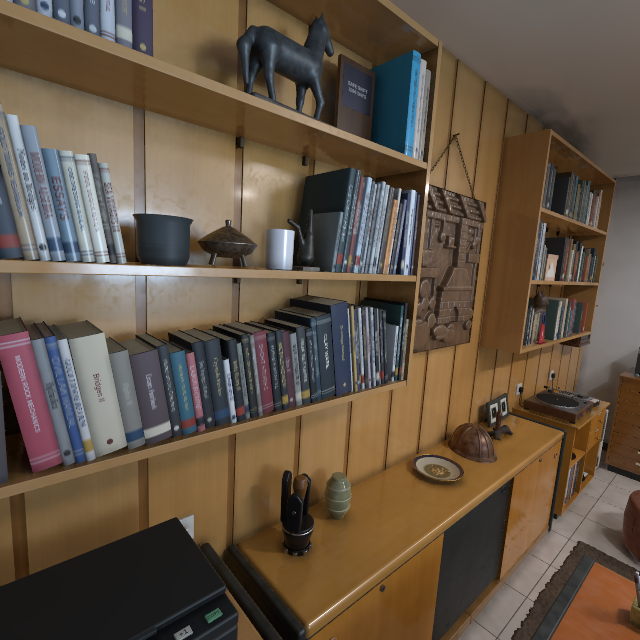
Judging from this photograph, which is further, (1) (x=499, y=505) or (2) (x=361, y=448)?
(1) (x=499, y=505)

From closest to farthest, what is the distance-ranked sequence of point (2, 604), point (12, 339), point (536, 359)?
point (12, 339) → point (2, 604) → point (536, 359)

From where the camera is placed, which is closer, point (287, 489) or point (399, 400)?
point (287, 489)

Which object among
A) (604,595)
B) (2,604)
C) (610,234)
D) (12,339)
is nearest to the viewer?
(12,339)

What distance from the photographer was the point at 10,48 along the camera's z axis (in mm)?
690

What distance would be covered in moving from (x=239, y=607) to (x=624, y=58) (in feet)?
8.532

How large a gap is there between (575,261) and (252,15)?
2.590 meters

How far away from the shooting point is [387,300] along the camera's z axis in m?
1.477

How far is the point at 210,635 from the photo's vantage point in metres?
0.718

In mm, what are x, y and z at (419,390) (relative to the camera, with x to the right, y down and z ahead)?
(521, 369, 1986)

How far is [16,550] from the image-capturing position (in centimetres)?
91.6

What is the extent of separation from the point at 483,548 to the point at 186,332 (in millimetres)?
1852

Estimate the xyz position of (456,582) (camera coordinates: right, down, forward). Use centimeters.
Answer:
(62.8, 120.8, 174.6)

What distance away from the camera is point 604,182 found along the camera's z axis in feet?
9.730

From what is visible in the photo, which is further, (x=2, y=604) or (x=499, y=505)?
(x=499, y=505)

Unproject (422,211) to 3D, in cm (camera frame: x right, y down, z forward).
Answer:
(37.2, -39.3, 137.5)

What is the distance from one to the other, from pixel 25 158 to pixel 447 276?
1.682 metres

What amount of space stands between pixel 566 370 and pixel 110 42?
4.194 m

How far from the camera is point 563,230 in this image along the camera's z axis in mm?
2877

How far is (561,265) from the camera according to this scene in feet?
8.191

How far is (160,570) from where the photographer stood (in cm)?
82.1

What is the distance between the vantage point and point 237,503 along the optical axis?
4.328 feet

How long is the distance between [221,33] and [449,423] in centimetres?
213.0
